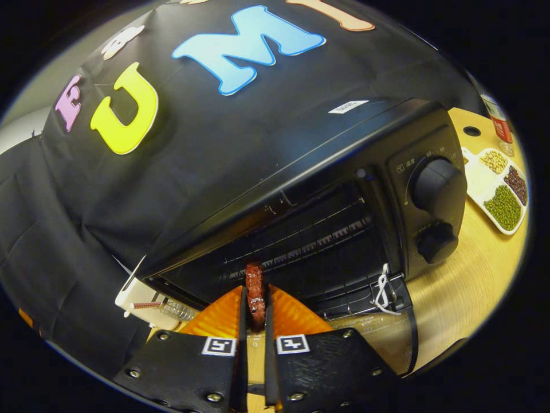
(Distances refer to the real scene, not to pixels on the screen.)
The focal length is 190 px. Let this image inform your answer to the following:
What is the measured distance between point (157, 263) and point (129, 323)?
2.716ft

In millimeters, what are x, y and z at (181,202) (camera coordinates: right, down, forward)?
(-273, -14, 491)

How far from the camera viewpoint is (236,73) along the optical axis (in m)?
0.32

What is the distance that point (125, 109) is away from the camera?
0.34m

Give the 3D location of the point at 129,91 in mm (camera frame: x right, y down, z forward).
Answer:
(-409, -398, 307)

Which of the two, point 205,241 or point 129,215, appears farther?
point 129,215

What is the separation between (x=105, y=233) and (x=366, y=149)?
87.5 centimetres

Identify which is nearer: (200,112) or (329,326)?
(329,326)

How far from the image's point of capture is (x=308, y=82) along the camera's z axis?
1.076 feet

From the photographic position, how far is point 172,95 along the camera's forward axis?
34.0 centimetres

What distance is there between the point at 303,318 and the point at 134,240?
0.72 meters

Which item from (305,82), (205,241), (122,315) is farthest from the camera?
(122,315)

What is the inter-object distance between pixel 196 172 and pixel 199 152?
2.53 inches

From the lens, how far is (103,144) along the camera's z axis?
1.250 ft

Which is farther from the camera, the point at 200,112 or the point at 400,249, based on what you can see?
the point at 200,112

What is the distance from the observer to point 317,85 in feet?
1.09

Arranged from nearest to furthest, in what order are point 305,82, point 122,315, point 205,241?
point 205,241, point 305,82, point 122,315

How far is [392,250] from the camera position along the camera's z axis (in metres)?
0.12

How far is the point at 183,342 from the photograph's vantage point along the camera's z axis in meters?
0.05

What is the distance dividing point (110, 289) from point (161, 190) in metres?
0.60

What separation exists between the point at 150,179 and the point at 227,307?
1.699ft

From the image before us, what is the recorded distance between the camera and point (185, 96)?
0.35 m

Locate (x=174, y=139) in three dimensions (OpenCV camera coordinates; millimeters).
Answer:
(-257, -203, 403)
